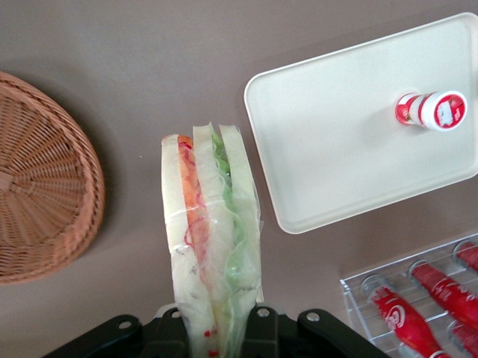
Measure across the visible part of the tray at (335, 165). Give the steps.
True size ≈ 26.8 cm
Opposite edges: (355, 45), (401, 200)
Size in the image = √((401 - 355)² + (200 - 45)²) = 162 px
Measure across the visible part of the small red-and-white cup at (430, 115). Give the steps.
True size ≈ 4.8 cm
Opposite edges: (430, 93), (430, 129)
Size in the image = 129 - 93 = 36 px
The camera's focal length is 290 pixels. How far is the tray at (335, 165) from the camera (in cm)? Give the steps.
Distance = focal length × true size / size in the image = 290 × 26.8 / 162 = 48.0 cm
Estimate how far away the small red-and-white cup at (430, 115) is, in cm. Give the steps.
Distance = focal length × true size / size in the image = 290 × 4.8 / 36 = 38.7 cm
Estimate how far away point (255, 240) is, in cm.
13.0
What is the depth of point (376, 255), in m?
0.531
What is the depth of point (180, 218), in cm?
13.2
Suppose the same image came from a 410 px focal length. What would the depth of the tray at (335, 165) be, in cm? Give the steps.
Distance = focal length × true size / size in the image = 410 × 26.8 / 162 = 67.8 cm
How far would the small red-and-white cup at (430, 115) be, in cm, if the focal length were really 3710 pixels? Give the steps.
Distance = focal length × true size / size in the image = 3710 × 4.8 / 36 = 494.7 cm
